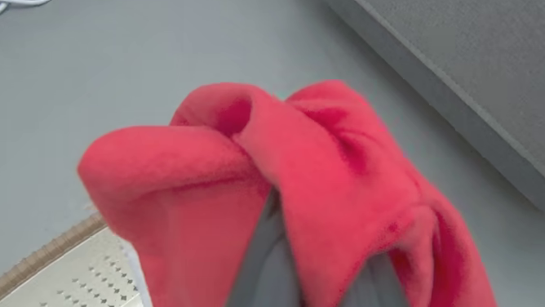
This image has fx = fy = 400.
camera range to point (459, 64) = 0.38 m
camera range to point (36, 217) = 0.46 m
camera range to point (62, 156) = 0.49 m
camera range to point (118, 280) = 0.36 m
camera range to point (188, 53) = 0.57 m
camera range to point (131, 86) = 0.54 m
